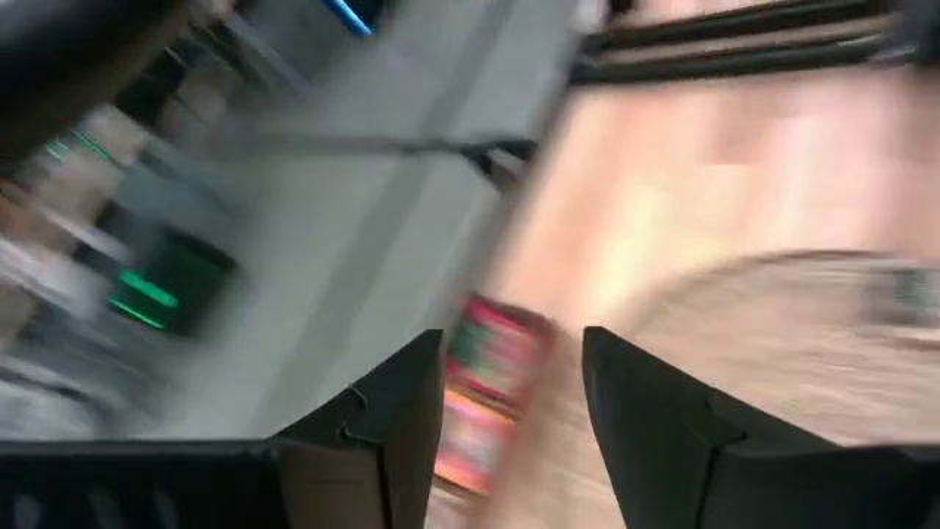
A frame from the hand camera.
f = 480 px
(1) What forward distance along the tool axis separates the fingertips from the red tea sachet at (x=485, y=385)? (Unit: millimeters) Roughly is fine. Just the number.
Solution: 255
(2) left/right + up/down from the gripper axis to the red tea sachet at (x=485, y=385)
(Unit: millimeters) Roughly is fine.
Solution: 0 to the left, 179 down
